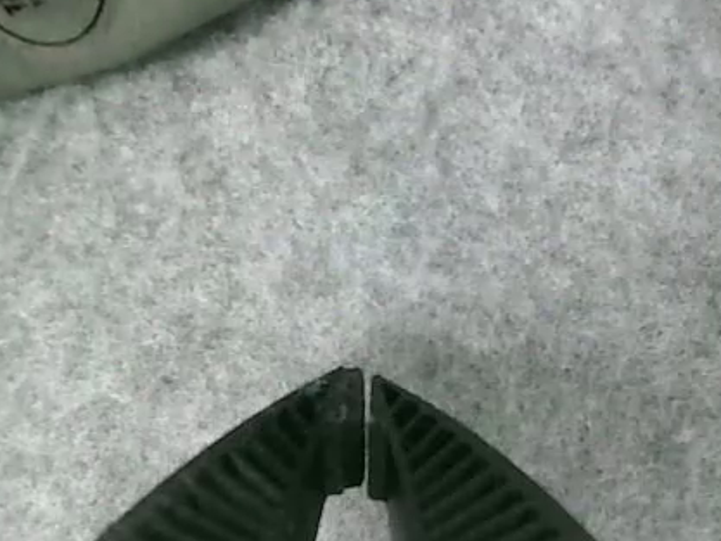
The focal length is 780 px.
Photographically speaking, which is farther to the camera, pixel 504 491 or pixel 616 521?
pixel 616 521

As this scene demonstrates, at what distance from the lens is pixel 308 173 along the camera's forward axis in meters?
0.141

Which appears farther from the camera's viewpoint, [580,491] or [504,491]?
[580,491]

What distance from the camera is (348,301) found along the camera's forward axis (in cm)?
13.8

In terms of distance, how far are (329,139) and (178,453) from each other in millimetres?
61

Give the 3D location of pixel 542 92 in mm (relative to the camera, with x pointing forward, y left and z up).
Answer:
(139, -33, 32)

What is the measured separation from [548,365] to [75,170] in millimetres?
91

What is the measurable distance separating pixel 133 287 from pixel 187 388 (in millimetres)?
20

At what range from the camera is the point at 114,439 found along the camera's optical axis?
5.48 inches

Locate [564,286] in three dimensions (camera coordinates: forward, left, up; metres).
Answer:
(0.136, -0.036, -0.003)

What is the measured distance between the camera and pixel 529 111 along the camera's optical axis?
13.9 centimetres

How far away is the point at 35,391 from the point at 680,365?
113 millimetres

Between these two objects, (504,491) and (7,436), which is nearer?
(504,491)

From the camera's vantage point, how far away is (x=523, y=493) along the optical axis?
0.100 m

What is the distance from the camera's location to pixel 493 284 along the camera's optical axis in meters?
0.137

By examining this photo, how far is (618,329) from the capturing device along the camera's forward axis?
0.135m

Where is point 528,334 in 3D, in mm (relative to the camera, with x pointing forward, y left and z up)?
(136, -30, -11)

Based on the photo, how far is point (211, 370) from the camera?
13.9cm

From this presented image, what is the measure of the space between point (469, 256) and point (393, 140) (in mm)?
25

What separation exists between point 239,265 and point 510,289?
4.8 centimetres

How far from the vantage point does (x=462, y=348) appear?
13.7 centimetres
